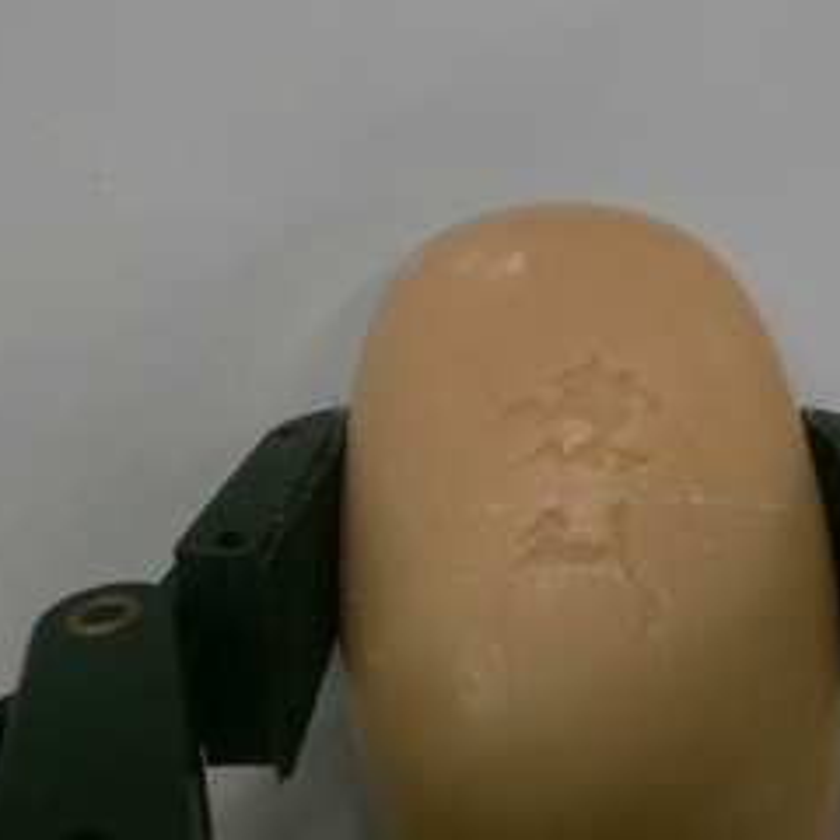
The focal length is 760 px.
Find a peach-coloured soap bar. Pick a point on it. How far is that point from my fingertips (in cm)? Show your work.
Where the fingertips would meet: at (558, 470), depth ≈ 11.4 cm
Peach-coloured soap bar: at (593, 649), depth ≈ 7.0 cm
Ahead = object depth − fingertip depth = 7.0 − 11.4 = -4.4 cm
Right of the fingertips ≈ 0.0 cm
Down from the fingertips ≈ 1.3 cm
Total distance = √(ahead² + right² + down²) = √((-4.4)² + 0.0² + 1.3²) = 4.6 cm
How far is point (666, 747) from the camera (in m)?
0.07
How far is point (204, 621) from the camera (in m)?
0.07
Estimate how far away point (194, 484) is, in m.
0.11
